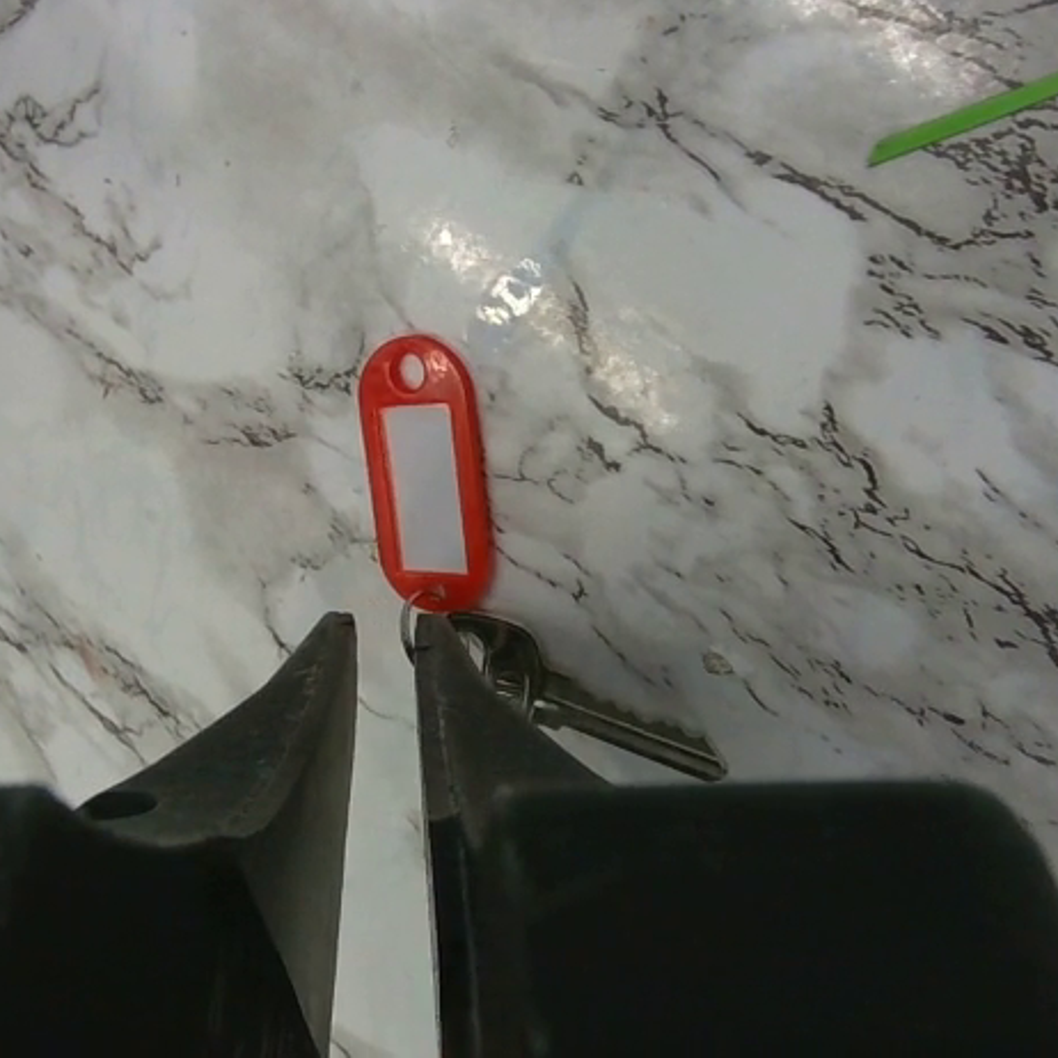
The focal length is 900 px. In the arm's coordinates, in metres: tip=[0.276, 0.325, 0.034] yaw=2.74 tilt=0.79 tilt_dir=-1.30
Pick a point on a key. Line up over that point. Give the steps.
Key: at (548, 697)
Going straight down, the gripper lands at: (437, 599)
Error right in the picture ~ 0.021 m
Error up in the picture ~ -0.015 m
Picture right, in the arm's axes = (cos(yaw), sin(yaw)) = (cos(2.74), sin(2.74)) = (-0.920, 0.391)
Picture up, in the arm's axes = (-sin(yaw), cos(yaw)) = (-0.391, -0.920)
Move = error right * picture right + error up * picture up = 0.021 * (-0.920, 0.391) + (-0.015) * (-0.391, -0.920) = (-0.013, 0.022) m
Goal = tip + move = (0.276, 0.325) + (-0.013, 0.022) = (0.263, 0.347) m
Length of the move = sqrt((-0.013)**2 + 0.022**2) = 0.026 m
Lined up already (within 0.02 m)? 0.026 >= 0.02, so no
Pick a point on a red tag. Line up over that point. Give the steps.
Red tag: at (417, 395)
Going straight down, the gripper lands at: (437, 599)
Error right in the picture ~ -0.003 m
Error up in the picture ~ 0.037 m
Picture right, in the arm's axes = (cos(yaw), sin(yaw)) = (cos(2.74), sin(2.74)) = (-0.920, 0.391)
Picture up, in the arm's axes = (-sin(yaw), cos(yaw)) = (-0.391, -0.920)
Move = error right * picture right + error up * picture up = -0.003 * (-0.920, 0.391) + 0.037 * (-0.391, -0.920) = (-0.012, -0.035) m
Goal = tip + move = (0.276, 0.325) + (-0.012, -0.035) = (0.264, 0.290) m
Length of the move = sqrt((-0.012)**2 + (-0.035)**2) = 0.037 m
Lined up already (within 0.02 m)? 0.037 >= 0.02, so no
